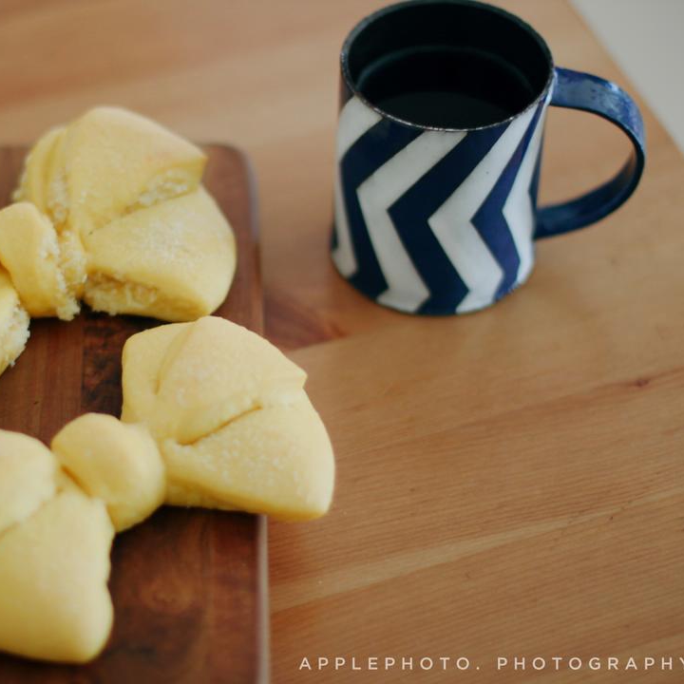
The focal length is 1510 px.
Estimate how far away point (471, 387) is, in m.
0.58
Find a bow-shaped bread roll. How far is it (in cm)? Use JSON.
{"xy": [82, 490], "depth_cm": 50.6}
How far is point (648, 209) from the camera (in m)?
0.65
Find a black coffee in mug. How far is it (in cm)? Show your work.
Position in the image: (446, 87)
Endpoints: (358, 81), (535, 93)
Apparent size = √((535 − 358)² + (93 − 81)²) = 177 px
Actual size ≈ 6.9 cm
Depth = focal length × actual size / apparent size = 1510 × 6.9 / 177 = 58.9 cm
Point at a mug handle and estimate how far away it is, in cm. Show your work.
Position in the image: (623, 180)
Endpoints: (582, 227), (605, 79)
Apparent size = √((605 − 582)² + (227 − 79)²) = 150 px
Actual size ≈ 5.6 cm
Depth = focal length × actual size / apparent size = 1510 × 5.6 / 150 = 56.4 cm
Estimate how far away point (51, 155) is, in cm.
60.3
